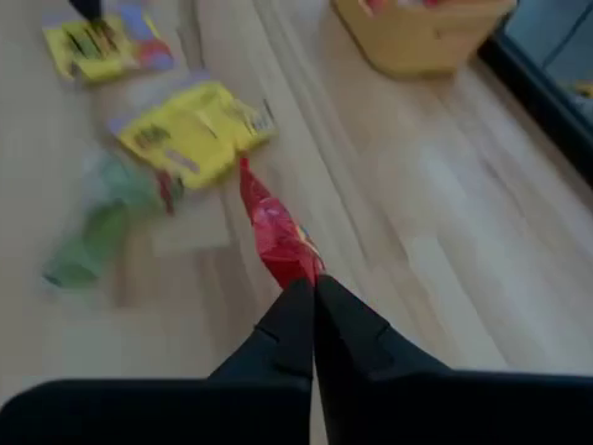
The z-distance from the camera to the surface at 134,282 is 7.7in.
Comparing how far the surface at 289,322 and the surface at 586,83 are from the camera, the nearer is the surface at 289,322.
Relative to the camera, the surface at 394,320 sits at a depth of 8.3in.
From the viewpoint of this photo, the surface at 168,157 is 9.1in away.
